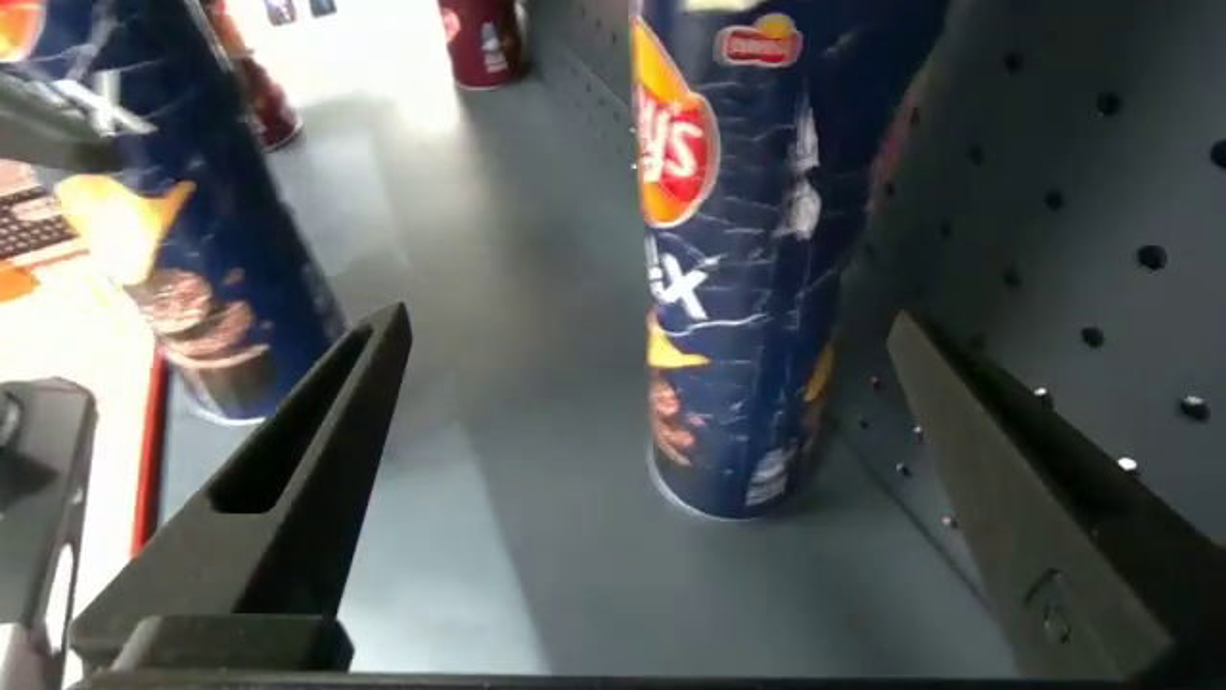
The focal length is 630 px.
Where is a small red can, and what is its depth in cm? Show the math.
Position in the image: (483, 39)
Opposite edges: (447, 45), (523, 45)
Size in pixels = 523 - 447 = 76 px
Real size: about 6.1 cm
Distance = focal length * real size / size in pixels = 630 * 6.1 / 76 = 50.6 cm
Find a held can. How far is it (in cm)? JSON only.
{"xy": [192, 230], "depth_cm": 18.5}
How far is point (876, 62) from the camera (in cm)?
11.8
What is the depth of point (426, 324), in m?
0.343
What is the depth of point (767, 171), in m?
0.134
